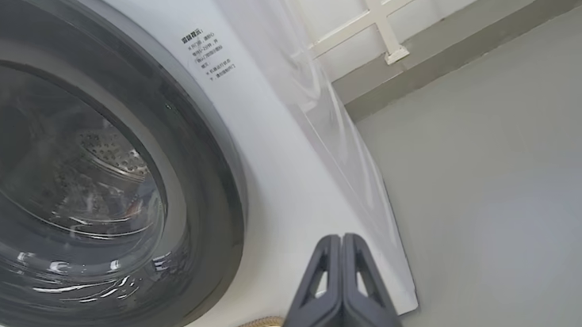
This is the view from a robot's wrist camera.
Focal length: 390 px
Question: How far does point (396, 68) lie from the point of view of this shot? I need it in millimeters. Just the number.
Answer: 1057

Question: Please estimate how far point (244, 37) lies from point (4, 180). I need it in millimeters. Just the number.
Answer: 360

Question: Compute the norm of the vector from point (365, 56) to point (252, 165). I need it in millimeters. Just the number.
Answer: 777

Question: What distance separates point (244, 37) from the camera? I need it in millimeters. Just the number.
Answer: 372

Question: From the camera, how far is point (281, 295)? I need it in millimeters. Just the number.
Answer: 525

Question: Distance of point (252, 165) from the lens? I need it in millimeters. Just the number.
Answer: 420

